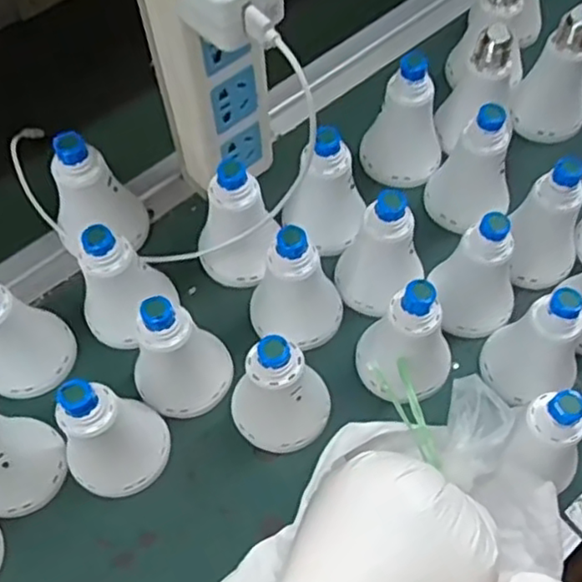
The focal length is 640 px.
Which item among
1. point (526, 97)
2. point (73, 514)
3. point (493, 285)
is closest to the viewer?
point (73, 514)

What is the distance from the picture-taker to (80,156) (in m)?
0.458

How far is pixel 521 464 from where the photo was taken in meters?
0.371

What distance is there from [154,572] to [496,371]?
0.853ft

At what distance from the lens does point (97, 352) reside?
1.532ft

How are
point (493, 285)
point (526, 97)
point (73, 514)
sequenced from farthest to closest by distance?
1. point (526, 97)
2. point (493, 285)
3. point (73, 514)

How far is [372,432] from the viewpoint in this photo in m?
0.392

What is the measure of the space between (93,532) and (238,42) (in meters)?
0.288

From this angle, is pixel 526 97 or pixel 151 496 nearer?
pixel 151 496

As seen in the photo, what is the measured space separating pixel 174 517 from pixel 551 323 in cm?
26.4

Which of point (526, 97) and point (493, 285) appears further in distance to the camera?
point (526, 97)

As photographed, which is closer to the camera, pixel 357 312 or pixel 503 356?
pixel 503 356

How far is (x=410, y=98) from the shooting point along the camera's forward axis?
497 mm

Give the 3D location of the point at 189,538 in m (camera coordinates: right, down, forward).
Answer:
(-0.065, 0.156, 0.386)

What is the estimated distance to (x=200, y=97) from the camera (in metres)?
0.422

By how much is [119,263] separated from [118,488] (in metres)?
0.141

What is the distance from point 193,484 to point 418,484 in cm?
16.0

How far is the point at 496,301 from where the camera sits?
45.0 cm

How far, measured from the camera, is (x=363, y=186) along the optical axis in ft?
1.829

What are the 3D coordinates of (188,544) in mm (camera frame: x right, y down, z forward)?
(-65, 159, 383)

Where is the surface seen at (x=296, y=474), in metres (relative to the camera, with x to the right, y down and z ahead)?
(0.004, 0.119, 0.400)

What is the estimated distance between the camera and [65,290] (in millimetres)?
490

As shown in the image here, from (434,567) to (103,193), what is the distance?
332 mm
